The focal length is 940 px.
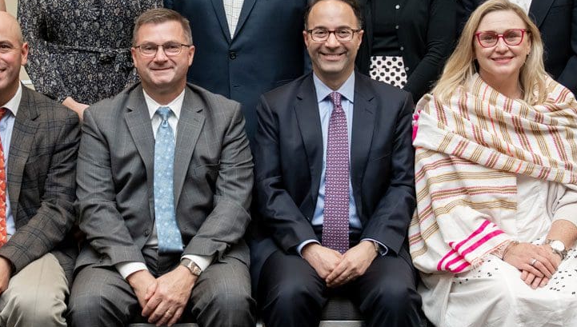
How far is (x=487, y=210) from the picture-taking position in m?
2.87

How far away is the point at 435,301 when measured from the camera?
2798 millimetres

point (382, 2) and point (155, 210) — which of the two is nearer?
point (155, 210)

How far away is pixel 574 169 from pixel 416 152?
46cm

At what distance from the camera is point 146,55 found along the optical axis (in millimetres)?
2797

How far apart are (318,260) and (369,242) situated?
0.16 metres

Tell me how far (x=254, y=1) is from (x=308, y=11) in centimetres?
33

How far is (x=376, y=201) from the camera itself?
9.65ft

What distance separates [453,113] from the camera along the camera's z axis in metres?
2.92

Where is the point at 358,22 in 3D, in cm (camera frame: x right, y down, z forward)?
(21, -43, 296)

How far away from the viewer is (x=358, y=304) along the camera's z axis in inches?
108

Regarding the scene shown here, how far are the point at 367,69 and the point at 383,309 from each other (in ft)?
3.43

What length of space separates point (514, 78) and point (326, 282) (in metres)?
0.87

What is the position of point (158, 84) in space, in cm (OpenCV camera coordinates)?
(-39, -24, 281)

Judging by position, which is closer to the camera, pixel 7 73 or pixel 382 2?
pixel 7 73

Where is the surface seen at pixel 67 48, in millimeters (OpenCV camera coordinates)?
(-750, -393, 3155)

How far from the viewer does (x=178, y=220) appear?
110 inches

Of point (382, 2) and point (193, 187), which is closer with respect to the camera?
point (193, 187)

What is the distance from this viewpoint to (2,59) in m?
2.73

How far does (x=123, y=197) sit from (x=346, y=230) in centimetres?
68

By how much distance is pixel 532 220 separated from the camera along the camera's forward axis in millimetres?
2907
